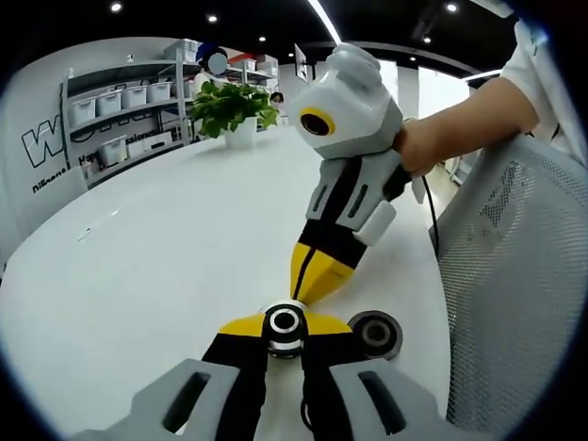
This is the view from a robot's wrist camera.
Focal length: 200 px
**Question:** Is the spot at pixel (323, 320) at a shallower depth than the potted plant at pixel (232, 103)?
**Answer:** yes

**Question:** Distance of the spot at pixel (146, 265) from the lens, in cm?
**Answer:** About 18.7 centimetres from the camera.

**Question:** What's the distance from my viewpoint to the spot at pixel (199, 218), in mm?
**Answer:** 278 millimetres from the camera.

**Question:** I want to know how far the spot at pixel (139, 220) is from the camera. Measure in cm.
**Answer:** Roughly 28.1 centimetres.

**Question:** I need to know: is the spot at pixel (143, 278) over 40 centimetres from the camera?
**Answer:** no

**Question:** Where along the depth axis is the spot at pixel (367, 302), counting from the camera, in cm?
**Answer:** I'd say 15.0 centimetres.

